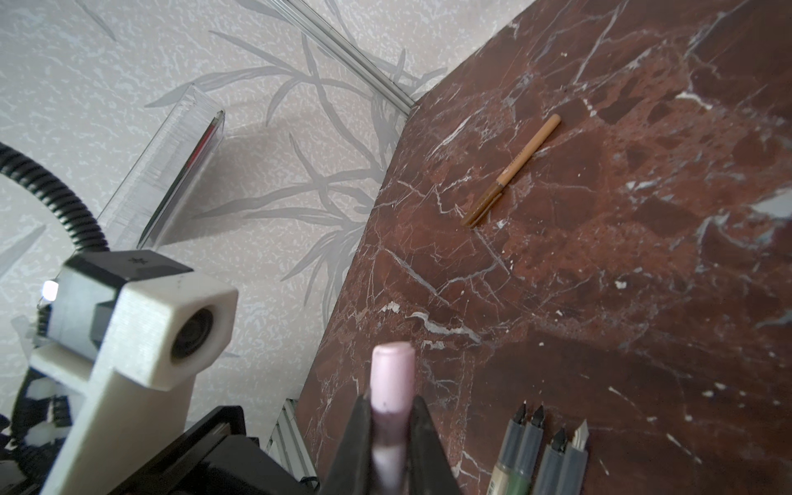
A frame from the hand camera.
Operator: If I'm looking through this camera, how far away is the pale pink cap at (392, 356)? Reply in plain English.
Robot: I'd estimate 8.0 cm.
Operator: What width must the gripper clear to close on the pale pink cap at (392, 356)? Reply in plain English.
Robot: About 1.3 cm, judging by the image.
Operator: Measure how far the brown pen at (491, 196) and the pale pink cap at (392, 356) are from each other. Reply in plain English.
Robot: I get 27.2 cm.
